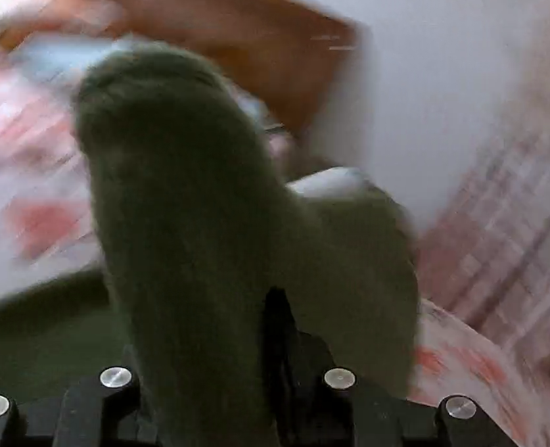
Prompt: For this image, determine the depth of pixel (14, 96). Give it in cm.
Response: 46.0 centimetres

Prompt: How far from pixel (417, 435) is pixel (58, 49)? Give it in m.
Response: 1.271 metres

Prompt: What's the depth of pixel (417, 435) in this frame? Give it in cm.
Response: 6.7 centimetres

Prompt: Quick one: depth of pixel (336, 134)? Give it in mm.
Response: 1823 millimetres

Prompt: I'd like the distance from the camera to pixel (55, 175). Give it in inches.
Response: 14.5 inches

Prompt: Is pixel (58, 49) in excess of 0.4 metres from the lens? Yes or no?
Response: Yes

